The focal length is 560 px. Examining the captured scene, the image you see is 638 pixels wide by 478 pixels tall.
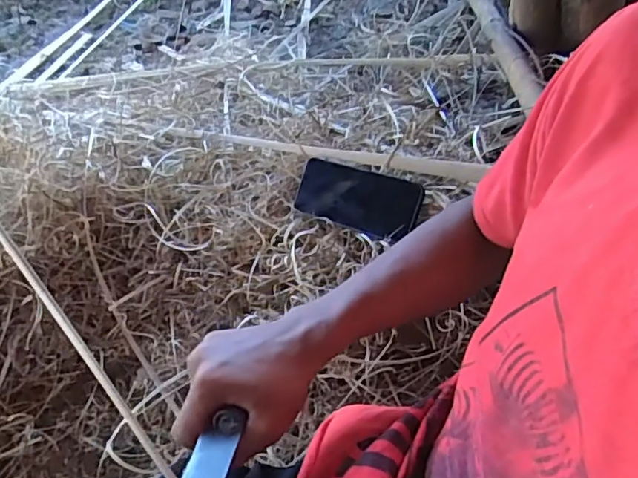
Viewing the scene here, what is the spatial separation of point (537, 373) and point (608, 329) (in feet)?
0.16

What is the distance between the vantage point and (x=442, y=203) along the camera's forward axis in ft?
2.32

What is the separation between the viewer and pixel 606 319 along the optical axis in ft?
0.77

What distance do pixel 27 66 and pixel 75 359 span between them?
3.113 feet

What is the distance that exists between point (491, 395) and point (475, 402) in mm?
50

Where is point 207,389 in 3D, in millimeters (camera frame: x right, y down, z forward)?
(-75, 100, 372)

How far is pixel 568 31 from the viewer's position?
3.308 ft

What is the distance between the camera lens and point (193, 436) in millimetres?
376

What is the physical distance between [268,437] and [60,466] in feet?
1.70

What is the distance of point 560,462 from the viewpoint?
248mm

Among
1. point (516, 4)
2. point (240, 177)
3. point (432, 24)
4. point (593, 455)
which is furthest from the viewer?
point (432, 24)

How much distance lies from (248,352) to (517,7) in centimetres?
87.3

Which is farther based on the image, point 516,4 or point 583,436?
point 516,4

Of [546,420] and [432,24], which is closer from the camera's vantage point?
[546,420]

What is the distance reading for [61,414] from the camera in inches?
30.40

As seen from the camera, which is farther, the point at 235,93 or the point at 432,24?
the point at 432,24

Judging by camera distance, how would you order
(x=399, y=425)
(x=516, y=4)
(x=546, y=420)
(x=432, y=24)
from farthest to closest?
(x=432, y=24)
(x=516, y=4)
(x=399, y=425)
(x=546, y=420)

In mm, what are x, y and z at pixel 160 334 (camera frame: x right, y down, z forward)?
(-226, 136, 795)

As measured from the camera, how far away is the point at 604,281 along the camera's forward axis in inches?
9.50

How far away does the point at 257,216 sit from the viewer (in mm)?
774

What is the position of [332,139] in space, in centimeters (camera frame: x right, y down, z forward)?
(2.1, -15.3, 85.2)

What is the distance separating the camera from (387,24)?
140.1 cm
